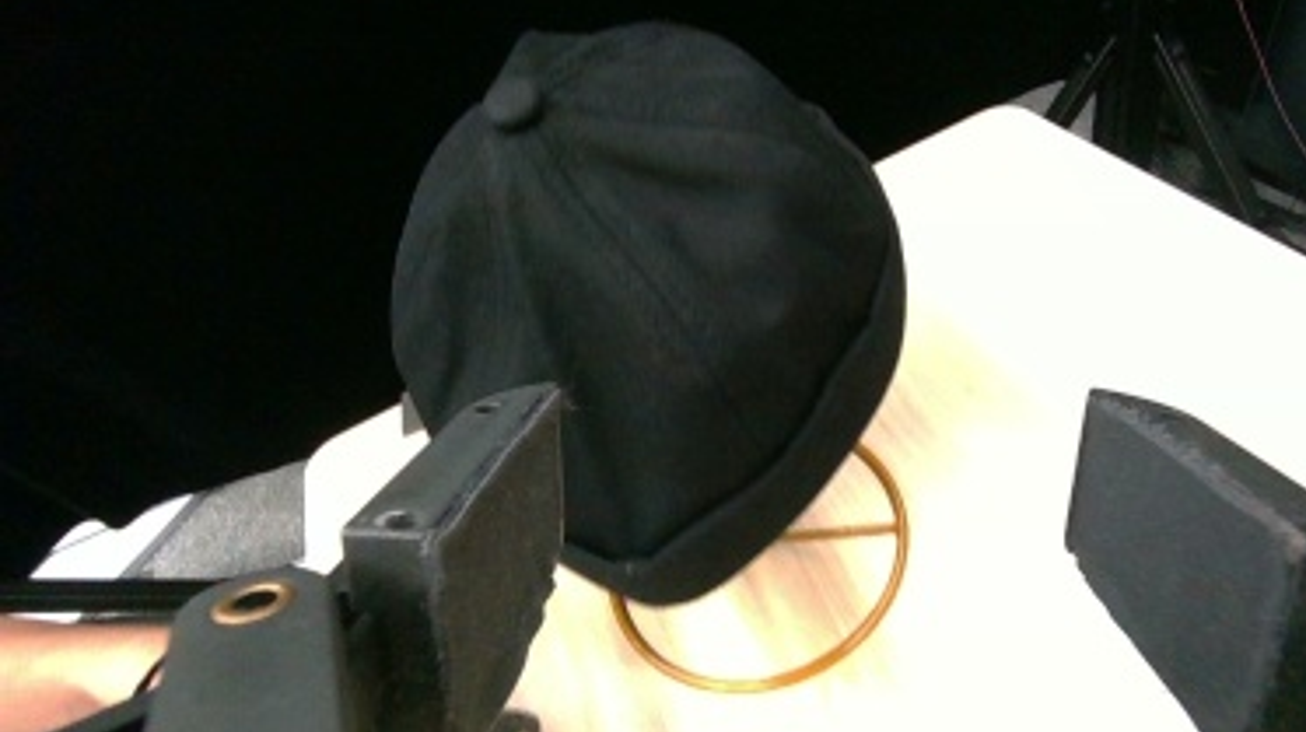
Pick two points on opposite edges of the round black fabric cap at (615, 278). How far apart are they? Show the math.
Real size ≈ 15.5 cm
Endpoints: (443, 147), (847, 454)
Apparent size = sqrt((847 - 443)^2 + (454 - 147)^2) = 507 px
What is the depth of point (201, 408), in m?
1.17
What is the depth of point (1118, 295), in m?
0.45
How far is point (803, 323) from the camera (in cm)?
21.5
